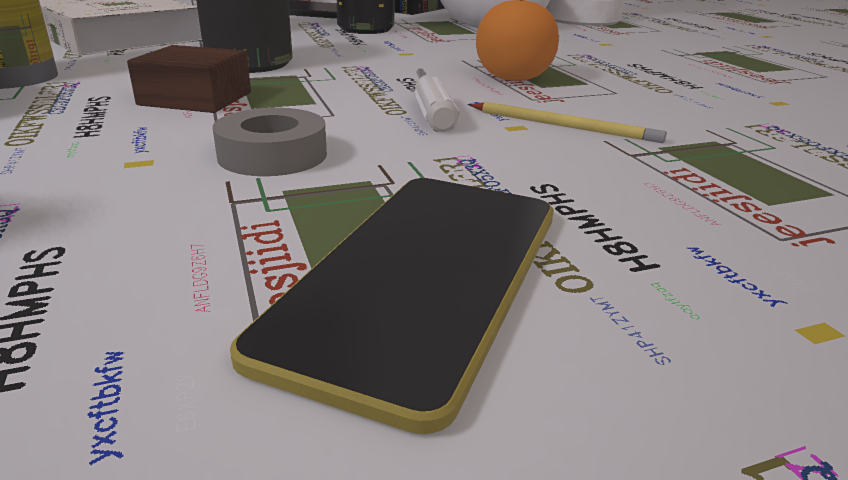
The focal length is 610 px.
Tell me the distance between the camera and the block located at column 190, row 78. In centimetres, please. Roughly is fine. Use a full sentence.
In camera coordinates, the block located at column 190, row 78 has a depth of 41 cm.

Tell me the distance between the camera and the screwdriver located at column 435, row 102. In centimetres, please. Roughly is fine. Use a full sentence.
In camera coordinates, the screwdriver located at column 435, row 102 has a depth of 39 cm.

Tell me the distance between the camera and the phone located at column 401, row 306. In centimetres, please. Roughly is fine. Use a full sentence.
In camera coordinates, the phone located at column 401, row 306 has a depth of 21 cm.

Tell me the distance between the camera and the book located at column 119, row 24. In centimetres, please. Roughly is fine. Use a full sentence.
In camera coordinates, the book located at column 119, row 24 has a depth of 57 cm.

